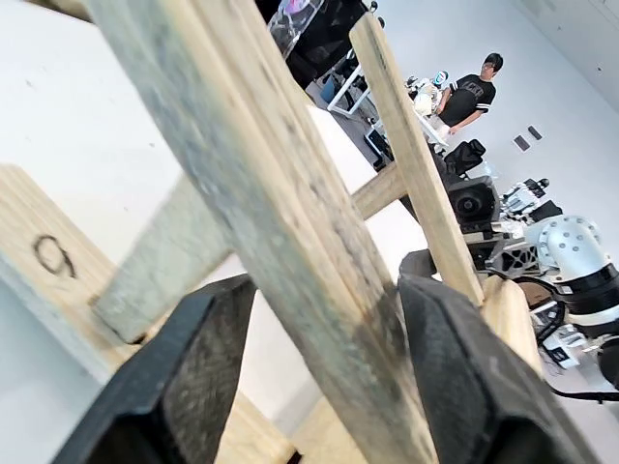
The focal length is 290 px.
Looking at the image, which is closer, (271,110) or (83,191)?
(271,110)

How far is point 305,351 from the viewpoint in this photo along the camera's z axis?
80 millimetres

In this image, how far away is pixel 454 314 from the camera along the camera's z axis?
6.6 cm

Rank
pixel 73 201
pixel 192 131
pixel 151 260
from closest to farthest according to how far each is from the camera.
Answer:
pixel 192 131
pixel 151 260
pixel 73 201

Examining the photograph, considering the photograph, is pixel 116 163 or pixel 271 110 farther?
pixel 116 163

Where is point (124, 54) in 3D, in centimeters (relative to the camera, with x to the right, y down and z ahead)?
(-4.4, -4.5, 6.6)

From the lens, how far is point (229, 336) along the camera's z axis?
0.078 meters

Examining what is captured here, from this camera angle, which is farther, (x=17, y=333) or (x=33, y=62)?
(x=33, y=62)

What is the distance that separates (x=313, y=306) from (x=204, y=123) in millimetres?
51

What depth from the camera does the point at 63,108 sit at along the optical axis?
222mm

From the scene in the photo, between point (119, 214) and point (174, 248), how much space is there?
143mm

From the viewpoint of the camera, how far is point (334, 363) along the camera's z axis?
0.078m

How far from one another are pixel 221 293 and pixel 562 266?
374 mm

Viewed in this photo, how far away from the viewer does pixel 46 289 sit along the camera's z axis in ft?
0.406

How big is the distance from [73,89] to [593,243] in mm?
510

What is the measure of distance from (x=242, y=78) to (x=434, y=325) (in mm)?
76

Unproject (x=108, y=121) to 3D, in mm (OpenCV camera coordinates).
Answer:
(-176, -111, 245)

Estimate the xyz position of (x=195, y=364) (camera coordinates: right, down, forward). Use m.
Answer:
(-0.026, 0.023, 0.061)

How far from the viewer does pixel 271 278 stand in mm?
75

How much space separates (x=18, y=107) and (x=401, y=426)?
29.7cm

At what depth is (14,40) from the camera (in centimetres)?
22.4

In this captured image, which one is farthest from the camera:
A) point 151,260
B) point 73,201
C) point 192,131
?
point 73,201

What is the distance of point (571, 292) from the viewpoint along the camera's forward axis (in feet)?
1.046
